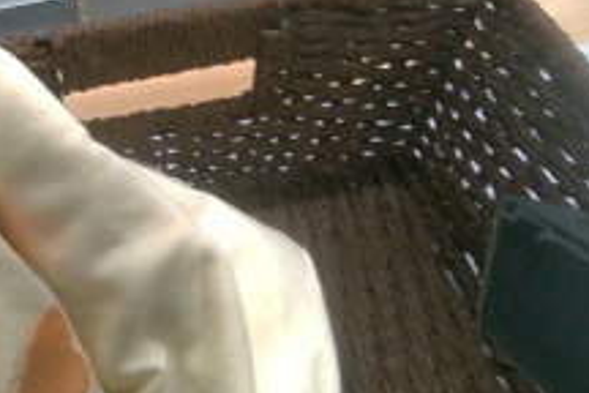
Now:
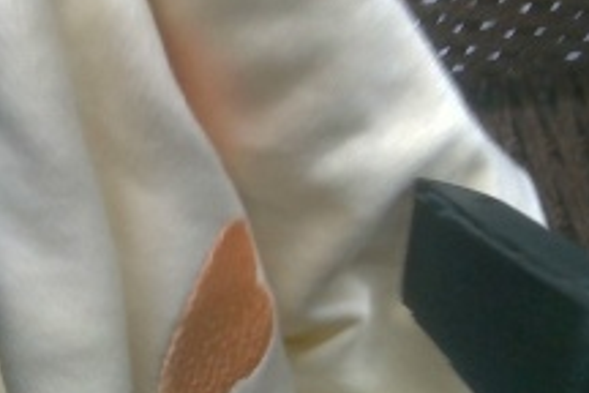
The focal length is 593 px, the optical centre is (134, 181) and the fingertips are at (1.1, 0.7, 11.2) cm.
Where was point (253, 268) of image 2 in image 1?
[69, 339]
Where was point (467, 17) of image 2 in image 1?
[277, 132]
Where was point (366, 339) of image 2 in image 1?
[171, 385]
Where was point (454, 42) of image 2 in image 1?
[274, 150]
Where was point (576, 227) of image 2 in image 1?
[376, 288]
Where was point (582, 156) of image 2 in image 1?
[379, 231]
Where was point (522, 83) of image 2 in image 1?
[335, 176]
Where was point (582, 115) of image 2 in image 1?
[380, 199]
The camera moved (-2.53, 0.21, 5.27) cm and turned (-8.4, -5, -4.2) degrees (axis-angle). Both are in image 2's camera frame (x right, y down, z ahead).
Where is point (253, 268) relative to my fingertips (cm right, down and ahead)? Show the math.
In image 1: (69, 339)
Lens distortion: small
Corrected for the turn = (69, 339) rotated by (8.4, 5, 4.2) degrees = (114, 245)
Disparity in x = 114 - 253 = -139 px
Pixels from centre = 114 - 134 = -20 px
Depth = (focal length * move right - pixels from centre * move ahead) / disparity = (593 * (-2.53) - (-20) * 5.27) / (-139) = (-1500.29 - (-105.4)) / (-139) = -1394.89 / (-139) = 10.0 cm
Right of the camera = (x - centre x) * depth / focal length = (253 - 134) * 10.0 / 593 = 2.0 cm
Down from the camera = (y - centre y) * depth / focal length = (268 - 181) * 10.0 / 593 = 1.5 cm
Offset = (right, down, depth) - fingertips = (2.0, 1.5, 10.0) - (1.1, 0.7, 11.2) = (0.9, 0.8, -1.2) cm
Between the fingers? yes
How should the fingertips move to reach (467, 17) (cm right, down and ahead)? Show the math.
In image 1: (277, 132)
Lens distortion: small
Corrected for the turn = (277, 132) rotated by (8.4, 5, 4.2) degrees = (344, 54)
Disparity in x = 344 - 467 = -123 px
Pixels from centre = 344 - 134 = 210 px
Depth = (focal length * move right - pixels from centre * move ahead) / disparity = (593 * (-2.53) - 210 * 5.27) / (-123) = (-1500.29 - 1106.7) / (-123) = -2606.99 / (-123) = 21.2 cm
Right of the camera = (x - centre x) * depth / focal length = (467 - 134) * 21.2 / 593 = 11.9 cm
Down from the camera = (y - centre y) * depth / focal length = (17 - 181) * 21.2 / 593 = -5.9 cm
Offset = (right, down, depth) - fingertips = (11.9, -5.9, 21.2) - (1.1, 0.7, 11.2) = (10.8, -6.6, 10.0) cm
Between the fingers? no
